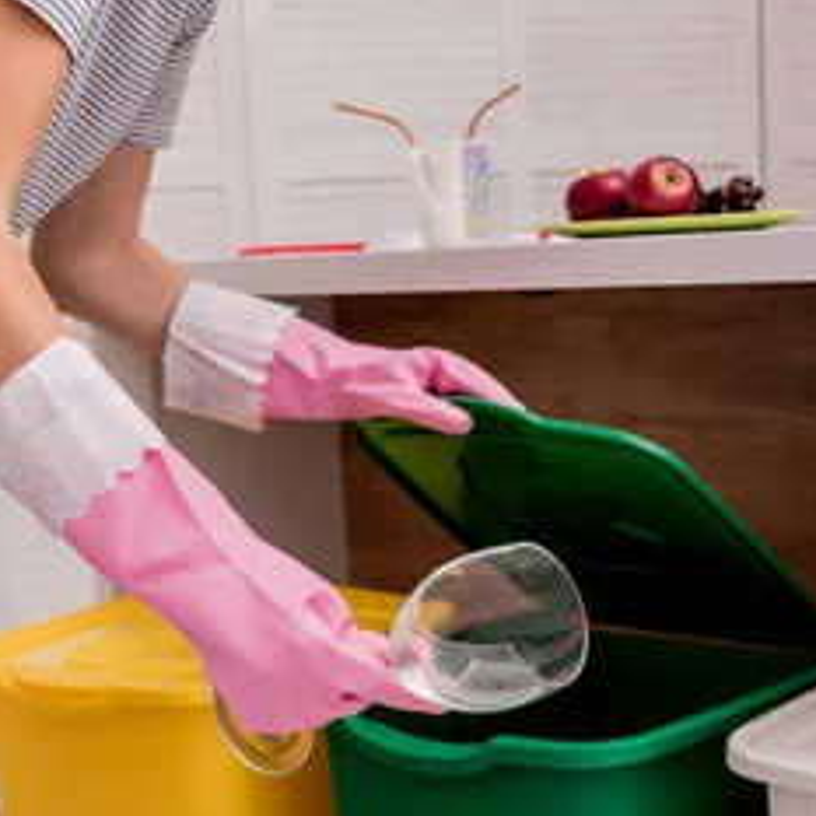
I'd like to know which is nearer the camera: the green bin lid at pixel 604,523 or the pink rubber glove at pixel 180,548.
The pink rubber glove is closer.
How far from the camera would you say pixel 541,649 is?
Estimated at 2.01 meters.
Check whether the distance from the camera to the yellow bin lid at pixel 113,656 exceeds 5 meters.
no
